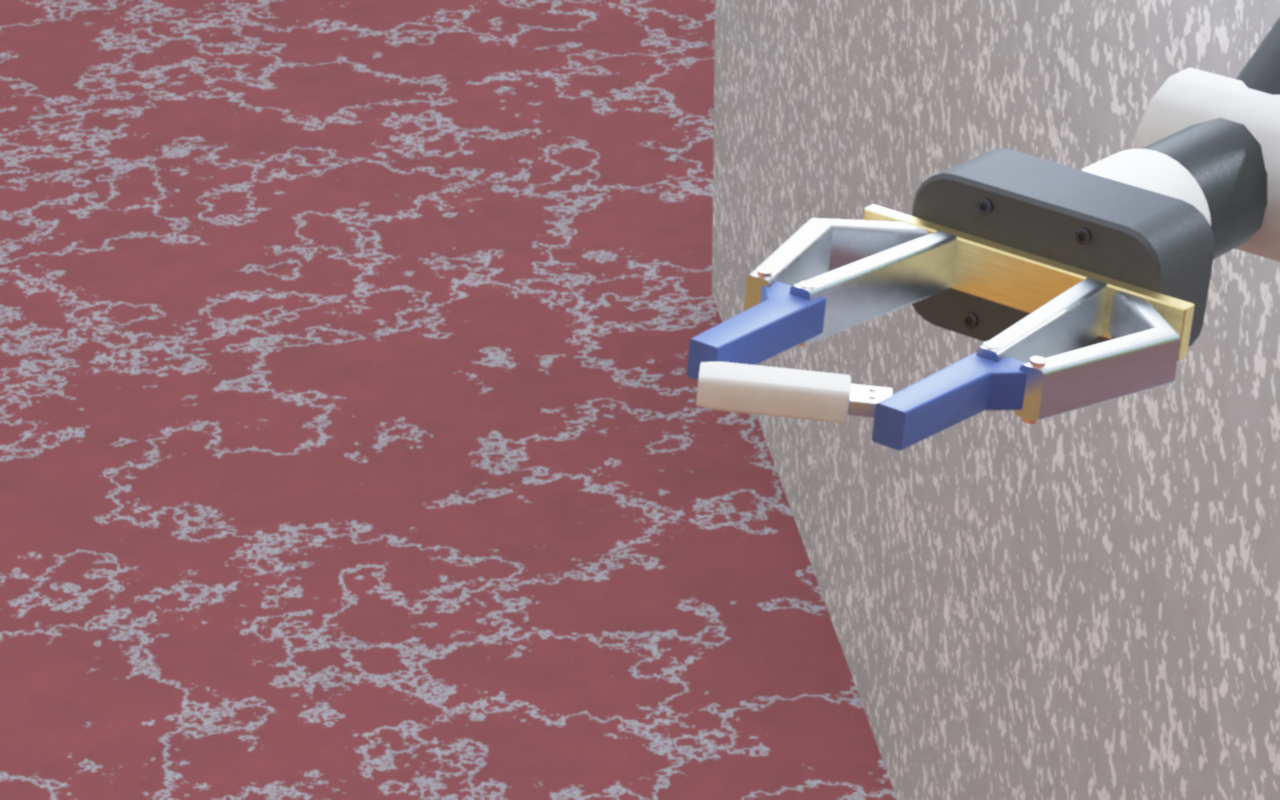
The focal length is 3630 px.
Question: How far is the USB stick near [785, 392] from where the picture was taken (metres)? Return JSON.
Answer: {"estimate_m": 0.99}

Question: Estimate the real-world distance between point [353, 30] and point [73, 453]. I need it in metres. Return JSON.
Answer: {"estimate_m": 1.07}

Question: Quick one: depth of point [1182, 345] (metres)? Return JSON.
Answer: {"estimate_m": 1.07}

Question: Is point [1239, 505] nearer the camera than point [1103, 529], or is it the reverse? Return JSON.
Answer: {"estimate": "point [1239, 505]"}

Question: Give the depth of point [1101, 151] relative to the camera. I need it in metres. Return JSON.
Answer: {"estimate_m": 1.83}

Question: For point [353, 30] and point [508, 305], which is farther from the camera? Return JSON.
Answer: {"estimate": "point [353, 30]"}

